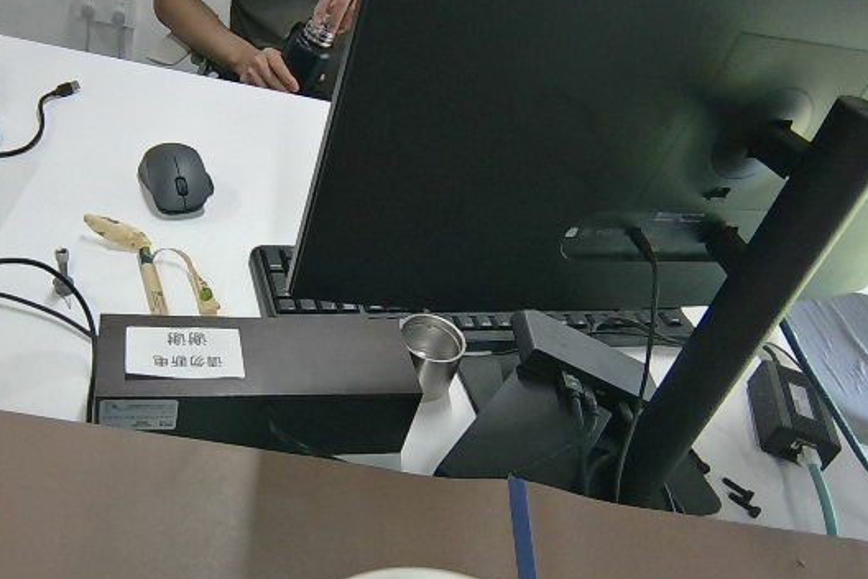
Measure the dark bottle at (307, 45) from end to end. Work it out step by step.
Physical span ~ 9.5 cm
Opposite edges: (299, 82), (313, 23)
Apparent span = sqrt((313 - 299)**2 + (82 - 23)**2) = 61 px
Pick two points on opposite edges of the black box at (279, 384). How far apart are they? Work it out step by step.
Physical span ~ 22.3 cm
Opposite edges: (96, 383), (418, 386)
Apparent span = sqrt((418 - 96)**2 + (386 - 383)**2) = 322 px
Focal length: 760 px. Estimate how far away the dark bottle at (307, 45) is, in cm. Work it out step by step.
Depth = focal length * physical span / apparent span = 760 * 9.5 / 61 = 118.4 cm
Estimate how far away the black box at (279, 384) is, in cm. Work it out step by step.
Depth = focal length * physical span / apparent span = 760 * 22.3 / 322 = 52.6 cm
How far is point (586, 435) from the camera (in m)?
0.582
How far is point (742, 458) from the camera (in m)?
0.666
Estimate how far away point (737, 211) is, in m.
0.518
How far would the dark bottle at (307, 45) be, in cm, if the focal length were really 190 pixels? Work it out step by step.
Depth = focal length * physical span / apparent span = 190 * 9.5 / 61 = 29.6 cm
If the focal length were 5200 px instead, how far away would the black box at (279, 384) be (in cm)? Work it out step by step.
Depth = focal length * physical span / apparent span = 5200 * 22.3 / 322 = 360.1 cm
